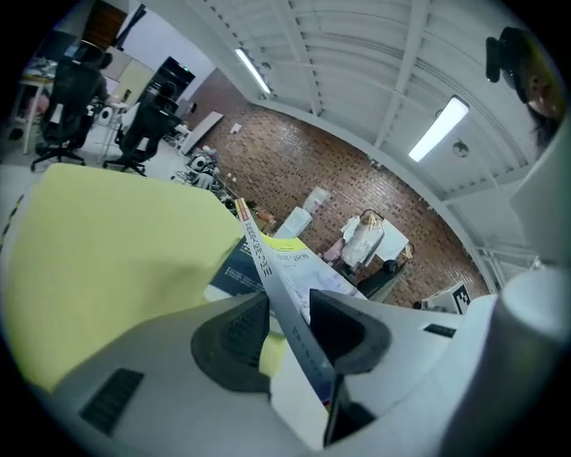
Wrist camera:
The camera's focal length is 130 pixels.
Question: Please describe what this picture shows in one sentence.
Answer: A wide-angle view from a gripper shows a thin, book-like object between its dark jaws above a yellow surface, in a room with office chairs, a brick wall and a white ceiling.

Question: Please report the distance between the lens and the surface at (221, 231). Don't use digits.
Answer: Thirty-nine centimetres

Question: Where along the depth axis is the blue book seen at (235, 273), counting from the camera? Don't use digits.
Answer: Twenty-four centimetres

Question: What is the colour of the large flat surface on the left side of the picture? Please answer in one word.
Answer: Yellow

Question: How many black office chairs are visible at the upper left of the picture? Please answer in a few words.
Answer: Two chairs

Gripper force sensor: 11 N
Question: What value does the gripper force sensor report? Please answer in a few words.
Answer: 11 N

Question: Say the depth of the surface at (227, 184). Don't use digits.
Answer: Three hundred thirteen centimetres

Question: Let me know the depth of the surface at (382, 290). Don't use digits.
Answer: One hundred seventy-eight centimetres

